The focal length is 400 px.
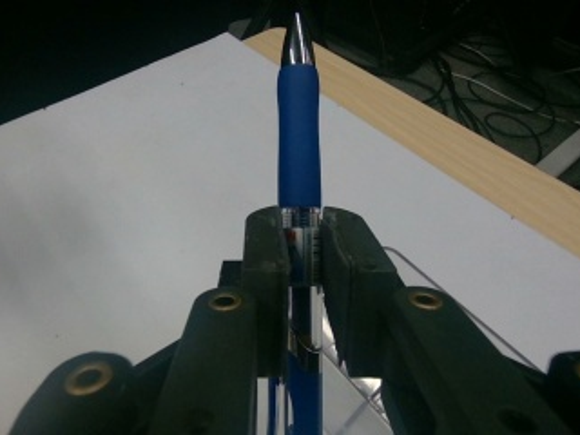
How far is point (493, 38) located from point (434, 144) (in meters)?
1.711

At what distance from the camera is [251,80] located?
449 millimetres

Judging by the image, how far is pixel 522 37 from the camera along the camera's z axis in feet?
4.721

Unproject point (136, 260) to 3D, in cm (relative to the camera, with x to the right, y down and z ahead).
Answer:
(-12.0, 3.3, 30.0)

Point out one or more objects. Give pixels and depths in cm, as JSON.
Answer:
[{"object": "blue pen", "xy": [299, 136], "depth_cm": 8.7}]

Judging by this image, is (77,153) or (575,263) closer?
(575,263)

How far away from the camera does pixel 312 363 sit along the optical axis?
3.57 inches

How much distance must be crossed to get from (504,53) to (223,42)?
5.387 feet

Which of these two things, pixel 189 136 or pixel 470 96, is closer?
pixel 189 136

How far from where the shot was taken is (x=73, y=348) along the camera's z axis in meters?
0.256

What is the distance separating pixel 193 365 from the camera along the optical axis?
0.053m

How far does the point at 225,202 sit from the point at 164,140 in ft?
0.342

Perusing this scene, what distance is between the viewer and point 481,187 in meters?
0.385

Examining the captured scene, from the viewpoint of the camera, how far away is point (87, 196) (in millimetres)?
337

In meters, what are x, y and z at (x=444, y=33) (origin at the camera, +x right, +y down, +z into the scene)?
(0.617, -0.736, 1.607)

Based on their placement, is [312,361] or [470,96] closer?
[312,361]

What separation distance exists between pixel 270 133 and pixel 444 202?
0.175 meters

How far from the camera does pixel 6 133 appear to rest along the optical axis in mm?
383
